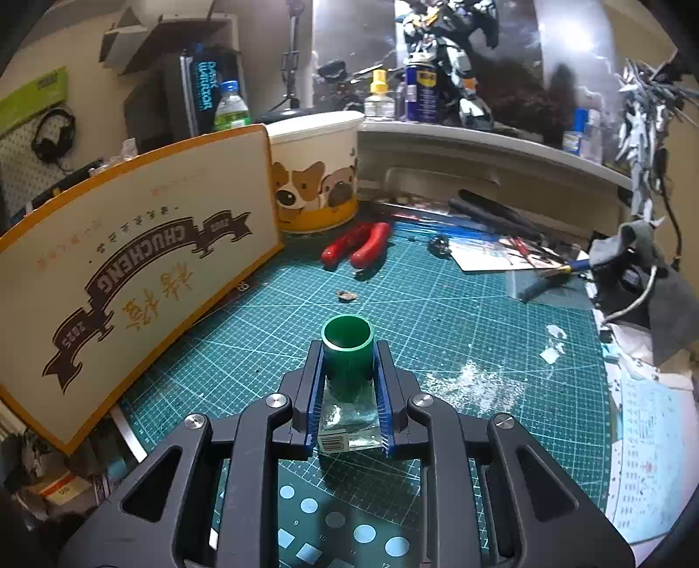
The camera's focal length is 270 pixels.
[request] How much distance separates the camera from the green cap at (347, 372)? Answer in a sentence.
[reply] From the lens, the green cap at (347, 372) is about 10.5 cm away.
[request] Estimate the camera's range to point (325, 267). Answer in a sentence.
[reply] The camera is separated from point (325, 267) by 28.7 cm.
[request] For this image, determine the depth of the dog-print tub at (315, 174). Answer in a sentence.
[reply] The dog-print tub at (315, 174) appears at a camera distance of 30.0 cm.
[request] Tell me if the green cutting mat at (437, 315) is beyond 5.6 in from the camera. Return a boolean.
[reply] true
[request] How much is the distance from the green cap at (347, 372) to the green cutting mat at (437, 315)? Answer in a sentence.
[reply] Taking depth into account, the green cap at (347, 372) and the green cutting mat at (437, 315) are 13.7 cm apart.
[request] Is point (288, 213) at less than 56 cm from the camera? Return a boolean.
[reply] true
